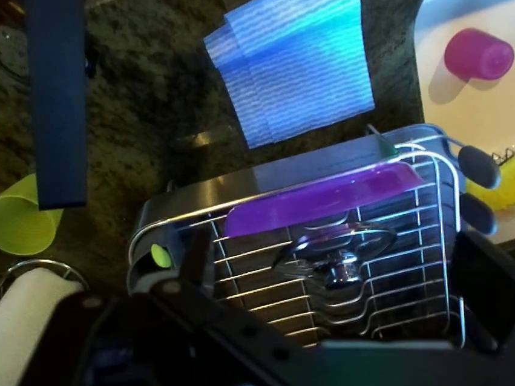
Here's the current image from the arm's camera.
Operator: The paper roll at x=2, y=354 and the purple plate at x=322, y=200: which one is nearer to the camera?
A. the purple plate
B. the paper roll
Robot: A
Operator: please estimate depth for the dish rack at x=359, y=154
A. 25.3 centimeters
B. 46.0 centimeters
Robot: B
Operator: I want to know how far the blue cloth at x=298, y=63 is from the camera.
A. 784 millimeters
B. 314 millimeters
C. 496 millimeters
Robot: C
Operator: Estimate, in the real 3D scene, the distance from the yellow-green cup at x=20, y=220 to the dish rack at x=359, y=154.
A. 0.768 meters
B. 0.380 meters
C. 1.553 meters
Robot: B
